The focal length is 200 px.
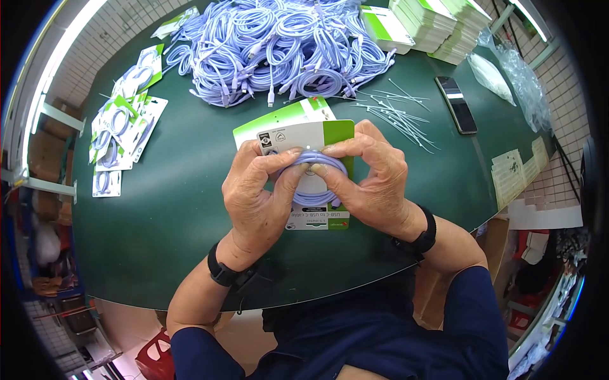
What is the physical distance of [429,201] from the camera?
1.007 ft

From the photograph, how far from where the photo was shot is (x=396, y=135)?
1.094 ft

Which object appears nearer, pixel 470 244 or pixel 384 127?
pixel 470 244

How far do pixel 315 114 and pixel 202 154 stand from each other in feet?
0.779

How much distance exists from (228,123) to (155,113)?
0.776 ft

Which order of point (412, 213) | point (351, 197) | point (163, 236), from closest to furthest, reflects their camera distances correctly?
point (351, 197) → point (412, 213) → point (163, 236)

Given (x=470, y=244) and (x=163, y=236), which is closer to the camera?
(x=470, y=244)

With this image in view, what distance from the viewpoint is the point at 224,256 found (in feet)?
0.748

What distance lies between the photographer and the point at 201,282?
0.228 meters

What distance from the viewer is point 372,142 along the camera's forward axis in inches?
6.69

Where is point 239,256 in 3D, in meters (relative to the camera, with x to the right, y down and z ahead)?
(-0.073, 0.087, 0.225)

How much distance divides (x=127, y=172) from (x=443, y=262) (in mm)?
713

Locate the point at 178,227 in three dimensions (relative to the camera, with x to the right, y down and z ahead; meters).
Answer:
(-0.239, 0.080, 0.331)

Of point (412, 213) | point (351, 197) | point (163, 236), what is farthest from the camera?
point (163, 236)

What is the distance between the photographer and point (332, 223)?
0.290m

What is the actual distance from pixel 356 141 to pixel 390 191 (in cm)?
6.1

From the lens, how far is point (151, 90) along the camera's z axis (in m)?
0.398

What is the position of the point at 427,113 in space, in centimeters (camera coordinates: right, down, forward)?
(28.3, -16.3, 33.4)

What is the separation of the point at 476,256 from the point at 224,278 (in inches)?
16.03

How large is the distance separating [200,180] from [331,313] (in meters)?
0.361

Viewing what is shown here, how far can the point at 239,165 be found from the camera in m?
0.194

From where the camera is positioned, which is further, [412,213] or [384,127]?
[384,127]

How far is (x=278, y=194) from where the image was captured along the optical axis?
207 millimetres
